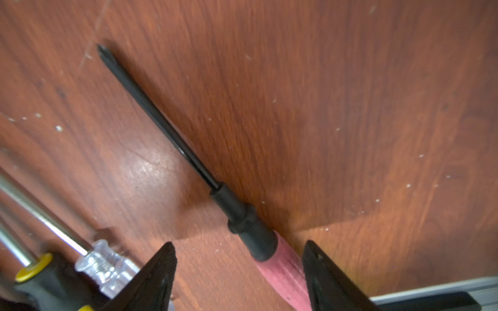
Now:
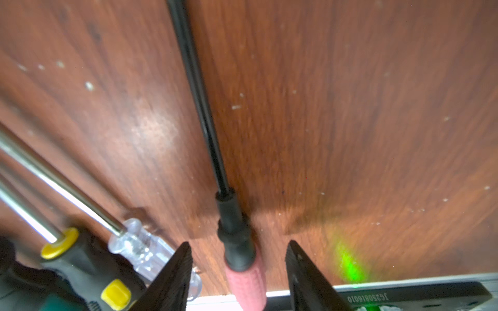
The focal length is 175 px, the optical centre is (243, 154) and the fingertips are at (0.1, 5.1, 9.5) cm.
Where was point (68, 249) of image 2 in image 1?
[40, 271]
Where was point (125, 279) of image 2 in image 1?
[95, 305]
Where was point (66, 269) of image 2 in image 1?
[37, 292]
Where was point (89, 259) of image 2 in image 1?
[60, 283]
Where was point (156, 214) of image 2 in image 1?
[121, 234]
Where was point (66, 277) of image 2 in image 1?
[36, 301]
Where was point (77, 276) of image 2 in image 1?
[46, 300]
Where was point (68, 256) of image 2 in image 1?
[39, 278]
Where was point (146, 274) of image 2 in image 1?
[111, 293]
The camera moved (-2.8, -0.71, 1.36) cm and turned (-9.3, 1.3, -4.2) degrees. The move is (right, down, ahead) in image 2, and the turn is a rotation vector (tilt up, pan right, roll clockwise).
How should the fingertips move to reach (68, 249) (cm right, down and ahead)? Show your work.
Same point in image 1: (40, 271)
Lens distortion: small
With the camera's turn undone = (40, 271) rotated by (9.3, -1.3, 4.2) degrees = (41, 222)
Shift in x = 41 - 68 = -27 px
Pixels from centre = 41 - 243 = -202 px
Depth = (focal length · move right - pixels from centre · move ahead) / shift = (175 · (-2.8) - (-202) · 1.36) / (-27) = (-490 - (-274.72)) / (-27) = -215.28 / (-27) = 8.0 cm
Right of the camera ≈ -8.0 cm
Down from the camera ≈ 4.1 cm
From the fingertips = (right, down, depth) - fingertips = (-8.0, 4.1, 8.0) - (0.1, 5.1, 9.5) = (-8.1, -1.0, -1.5) cm
Is that point where the fingertips would close? no
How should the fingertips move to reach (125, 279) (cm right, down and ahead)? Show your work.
Same point in image 1: (95, 305)
Lens distortion: small
With the camera's turn undone = (95, 305) rotated by (9.3, -1.3, 4.2) degrees = (96, 254)
Shift in x = 96 - 125 = -29 px
Pixels from centre = 96 - 243 = -147 px
Depth = (focal length · move right - pixels from centre · move ahead) / shift = (175 · (-2.8) - (-147) · 1.36) / (-29) = (-490 - (-199.92)) / (-29) = -290.08 / (-29) = 10.0 cm
Right of the camera ≈ -6.8 cm
Down from the camera ≈ 6.7 cm
From the fingertips = (right, down, depth) - fingertips = (-6.8, 6.7, 10.0) - (0.1, 5.1, 9.5) = (-6.9, 1.6, 0.5) cm
Is that point where the fingertips would close? no
